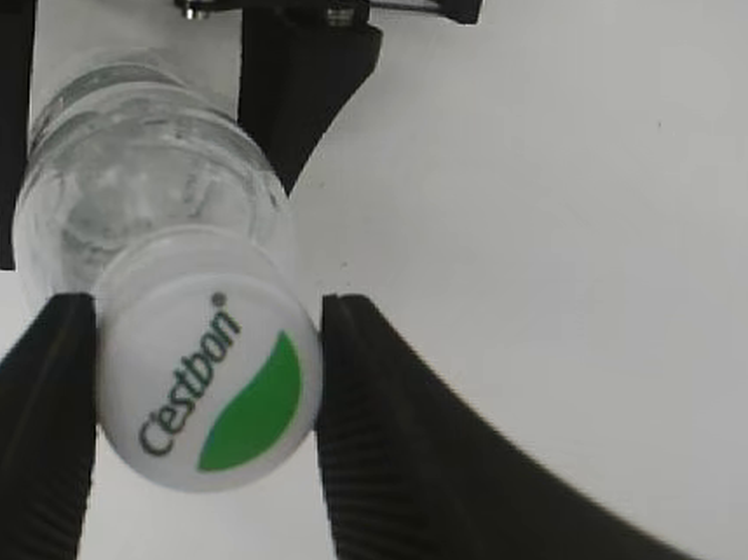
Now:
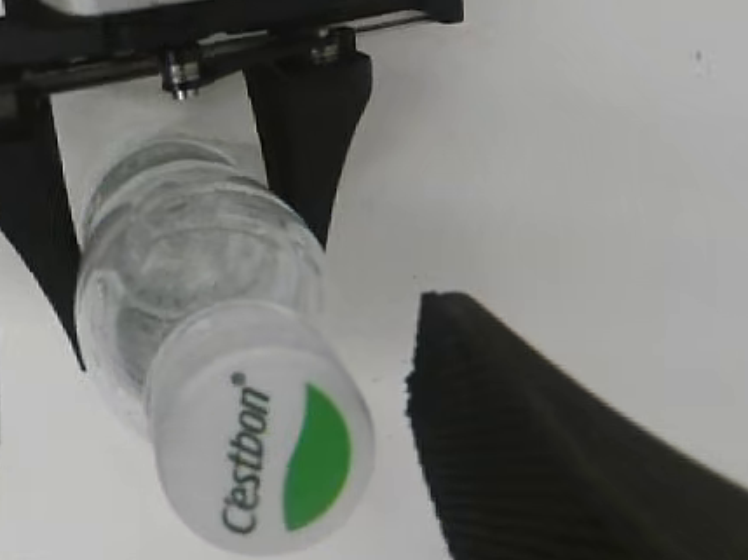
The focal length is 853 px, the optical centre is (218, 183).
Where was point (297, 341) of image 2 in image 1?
[275, 283]
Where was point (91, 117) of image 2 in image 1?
[69, 20]
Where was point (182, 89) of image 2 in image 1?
[192, 9]
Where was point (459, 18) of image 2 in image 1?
[472, 20]
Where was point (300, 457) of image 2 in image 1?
[250, 401]
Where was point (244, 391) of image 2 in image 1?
[219, 314]
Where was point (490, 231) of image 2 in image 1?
[427, 240]
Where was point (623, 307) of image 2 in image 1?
[527, 344]
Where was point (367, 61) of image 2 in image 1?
[377, 36]
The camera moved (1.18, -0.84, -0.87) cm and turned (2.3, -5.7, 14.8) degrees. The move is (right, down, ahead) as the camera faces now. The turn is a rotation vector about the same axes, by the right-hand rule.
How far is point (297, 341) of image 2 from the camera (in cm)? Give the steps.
Match in image 1: (275, 283)
Lens distortion: small
With the camera's turn undone = (275, 283) rotated by (-2.3, 5.7, -14.8) degrees = (389, 290)
Shift in x = 389 - 297 = 92 px
Pixels from centre = 389 - 218 = 171 px
Depth = (focal length * move right - pixels from centre * move ahead) / shift = (853 * 1.18 - 171 * (-0.87)) / 92 = (1006.54 - (-148.77)) / 92 = 1155.31 / 92 = 12.6 cm
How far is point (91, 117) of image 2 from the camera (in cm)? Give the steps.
Match in image 1: (69, 20)
Lens distortion: small
With the camera's turn undone = (69, 20) rotated by (-2.3, 5.7, -14.8) degrees = (124, 89)
Shift in x = 124 - 91 = 33 px
Pixels from centre = 124 - 218 = -94 px
Depth = (focal length * move right - pixels from centre * move ahead) / shift = (853 * 1.18 - (-94) * (-0.87)) / 33 = (1006.54 - 81.78) / 33 = 924.76 / 33 = 28.0 cm
